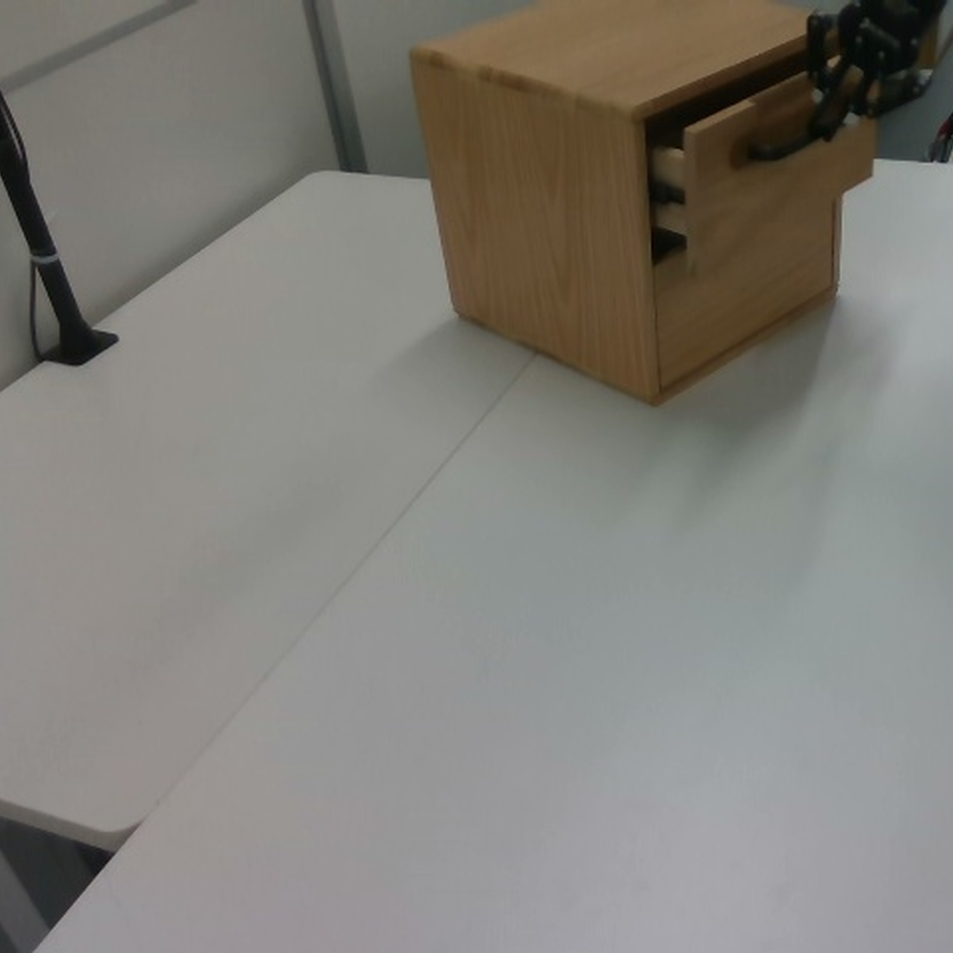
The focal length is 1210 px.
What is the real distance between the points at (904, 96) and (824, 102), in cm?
7.8
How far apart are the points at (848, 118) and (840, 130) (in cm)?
1.4
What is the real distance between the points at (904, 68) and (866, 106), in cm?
5.2
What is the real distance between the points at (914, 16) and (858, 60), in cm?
7.4
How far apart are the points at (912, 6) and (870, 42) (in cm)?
6.1
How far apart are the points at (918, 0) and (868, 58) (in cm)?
7.8
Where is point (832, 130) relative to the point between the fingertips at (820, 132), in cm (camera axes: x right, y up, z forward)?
0.9, -0.3, -1.7
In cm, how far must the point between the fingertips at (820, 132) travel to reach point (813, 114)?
2.2
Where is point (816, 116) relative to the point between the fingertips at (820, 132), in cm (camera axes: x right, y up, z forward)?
-0.7, 1.0, -1.9
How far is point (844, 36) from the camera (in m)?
1.14
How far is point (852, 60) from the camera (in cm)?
114.0
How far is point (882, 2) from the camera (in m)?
1.08
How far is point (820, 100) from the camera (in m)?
1.18
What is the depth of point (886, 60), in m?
1.12
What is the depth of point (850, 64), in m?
1.14
